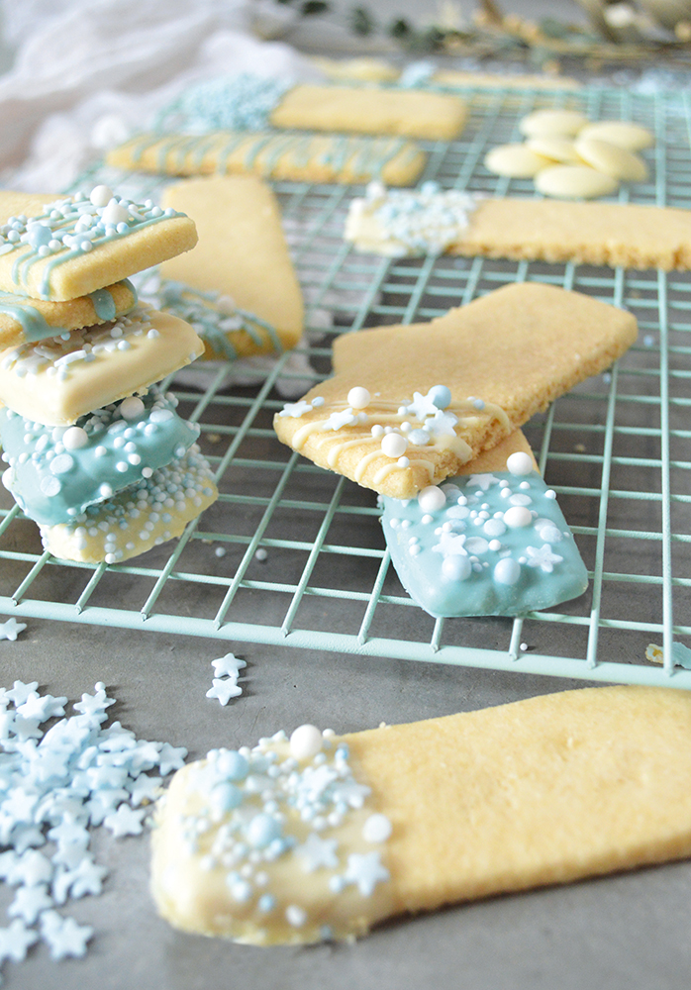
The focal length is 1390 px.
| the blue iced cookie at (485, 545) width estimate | 4 cm |
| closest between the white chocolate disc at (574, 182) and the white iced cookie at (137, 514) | the white iced cookie |
